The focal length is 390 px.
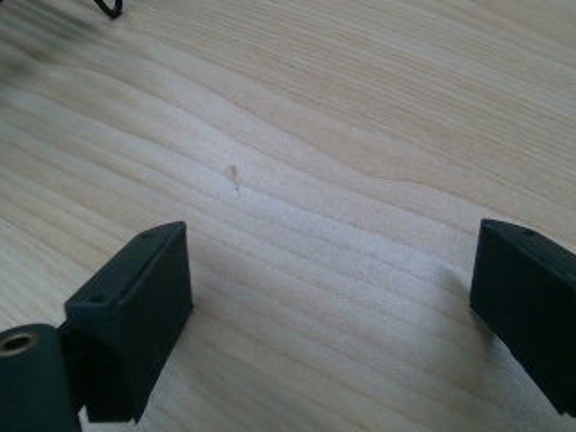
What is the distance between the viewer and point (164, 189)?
0.469ft

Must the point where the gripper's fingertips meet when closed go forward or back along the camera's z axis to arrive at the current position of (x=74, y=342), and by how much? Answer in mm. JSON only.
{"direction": "back", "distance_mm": 44}

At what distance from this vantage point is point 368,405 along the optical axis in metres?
0.11

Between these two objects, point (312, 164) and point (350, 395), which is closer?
point (350, 395)

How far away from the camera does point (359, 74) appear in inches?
6.78

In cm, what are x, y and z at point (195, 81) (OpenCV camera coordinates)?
(-4.0, -5.8, 16.9)

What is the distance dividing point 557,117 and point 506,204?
0.05 meters

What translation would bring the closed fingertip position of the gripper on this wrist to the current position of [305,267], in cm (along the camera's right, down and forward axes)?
(-0.6, 1.0, 1.7)

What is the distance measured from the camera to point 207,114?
160mm

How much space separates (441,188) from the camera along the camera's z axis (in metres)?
0.14

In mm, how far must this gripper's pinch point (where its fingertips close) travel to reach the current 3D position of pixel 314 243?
21

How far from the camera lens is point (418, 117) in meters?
0.16

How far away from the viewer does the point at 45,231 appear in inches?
5.30

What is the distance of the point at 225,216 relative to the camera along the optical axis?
138 mm

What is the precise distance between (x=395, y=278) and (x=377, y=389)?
3.5 cm

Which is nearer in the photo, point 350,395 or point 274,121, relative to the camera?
point 350,395

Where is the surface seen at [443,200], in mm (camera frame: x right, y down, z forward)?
(57, -6, 141)

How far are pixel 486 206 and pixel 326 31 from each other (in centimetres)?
11.0

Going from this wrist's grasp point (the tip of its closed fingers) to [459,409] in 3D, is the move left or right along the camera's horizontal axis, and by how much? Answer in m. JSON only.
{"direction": "right", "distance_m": 0.036}

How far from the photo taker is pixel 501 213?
0.14 m

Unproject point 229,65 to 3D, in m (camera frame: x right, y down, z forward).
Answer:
(-0.026, -0.067, 0.174)

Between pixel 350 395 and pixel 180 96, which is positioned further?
pixel 180 96

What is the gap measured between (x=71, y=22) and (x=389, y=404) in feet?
0.70

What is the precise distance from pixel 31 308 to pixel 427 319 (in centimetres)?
12.2

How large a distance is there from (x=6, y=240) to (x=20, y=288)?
20 mm
